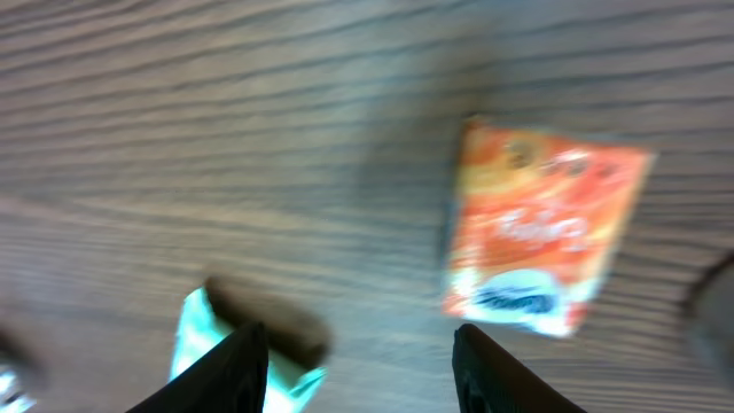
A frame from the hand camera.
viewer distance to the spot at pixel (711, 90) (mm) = 121
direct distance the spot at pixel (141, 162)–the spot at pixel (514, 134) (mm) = 161
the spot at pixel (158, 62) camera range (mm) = 152
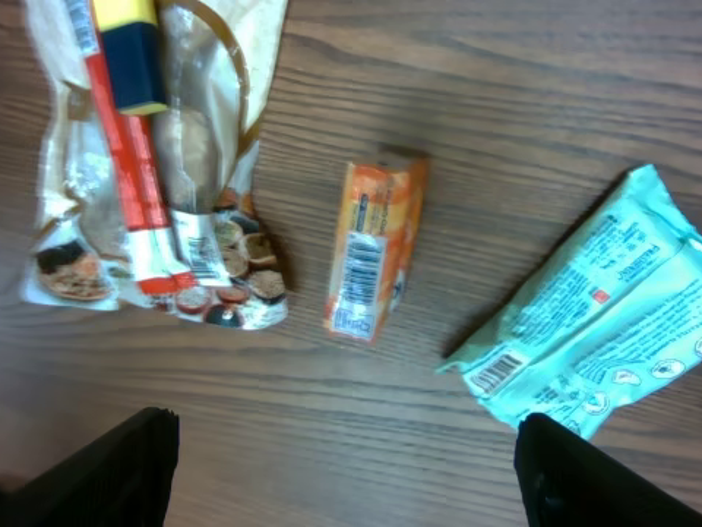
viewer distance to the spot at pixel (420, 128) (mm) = 219
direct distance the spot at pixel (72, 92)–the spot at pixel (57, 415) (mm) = 234
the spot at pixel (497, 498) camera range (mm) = 265
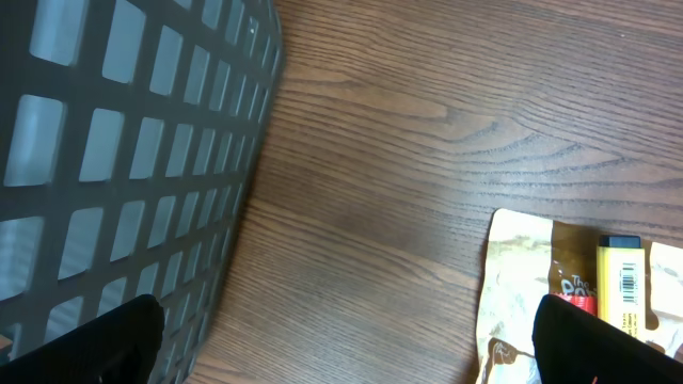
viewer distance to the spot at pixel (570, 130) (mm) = 263
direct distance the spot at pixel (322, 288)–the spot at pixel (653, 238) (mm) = 260
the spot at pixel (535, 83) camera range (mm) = 266
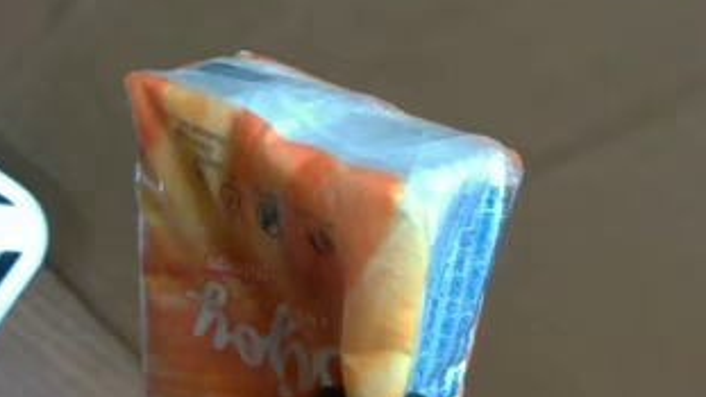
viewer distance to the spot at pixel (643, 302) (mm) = 240
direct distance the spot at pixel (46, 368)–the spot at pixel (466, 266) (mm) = 304
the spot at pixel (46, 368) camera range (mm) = 346
